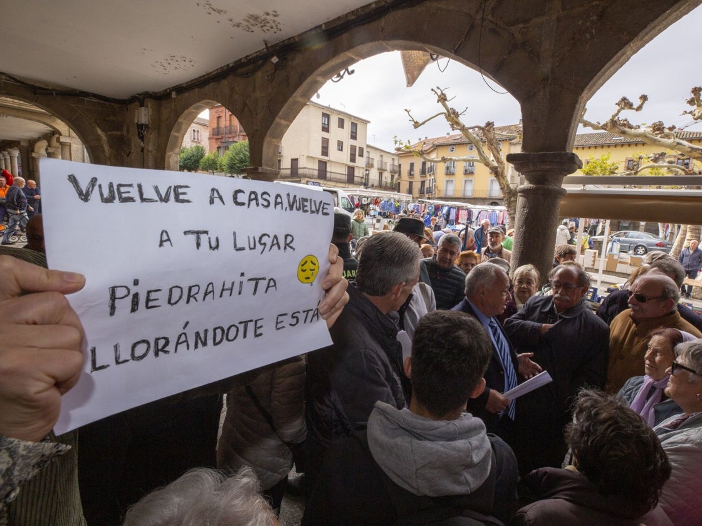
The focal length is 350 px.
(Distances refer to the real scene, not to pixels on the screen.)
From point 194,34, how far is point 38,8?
59.6 inches

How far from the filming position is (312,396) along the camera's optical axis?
159 centimetres

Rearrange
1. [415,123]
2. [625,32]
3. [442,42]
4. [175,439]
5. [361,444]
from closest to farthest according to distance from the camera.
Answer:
[361,444] < [175,439] < [625,32] < [442,42] < [415,123]

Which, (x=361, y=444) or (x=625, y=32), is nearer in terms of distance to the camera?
(x=361, y=444)

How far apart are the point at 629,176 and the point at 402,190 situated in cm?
4851

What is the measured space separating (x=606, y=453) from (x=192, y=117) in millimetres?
7372

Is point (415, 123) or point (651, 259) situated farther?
point (415, 123)

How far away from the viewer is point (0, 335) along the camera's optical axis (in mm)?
488

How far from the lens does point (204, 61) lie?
5.13 meters

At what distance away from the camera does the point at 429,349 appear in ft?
3.98

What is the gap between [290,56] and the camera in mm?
4459

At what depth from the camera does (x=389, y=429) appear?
1.09 meters

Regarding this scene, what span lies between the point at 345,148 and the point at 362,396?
4223 cm

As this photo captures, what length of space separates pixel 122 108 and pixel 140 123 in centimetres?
120

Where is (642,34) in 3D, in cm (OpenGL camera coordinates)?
(198, 155, -238)

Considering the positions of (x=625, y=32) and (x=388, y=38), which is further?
(x=388, y=38)

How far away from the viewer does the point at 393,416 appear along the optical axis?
110 centimetres

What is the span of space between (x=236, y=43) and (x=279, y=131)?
1163mm

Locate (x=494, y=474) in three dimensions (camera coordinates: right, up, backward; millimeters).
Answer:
(434, -640, -1058)

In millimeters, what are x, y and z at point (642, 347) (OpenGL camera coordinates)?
(1786, -521, -2144)

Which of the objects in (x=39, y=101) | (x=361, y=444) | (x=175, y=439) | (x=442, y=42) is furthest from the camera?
(x=39, y=101)

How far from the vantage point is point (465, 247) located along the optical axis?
25.5 ft

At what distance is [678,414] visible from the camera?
63.7 inches
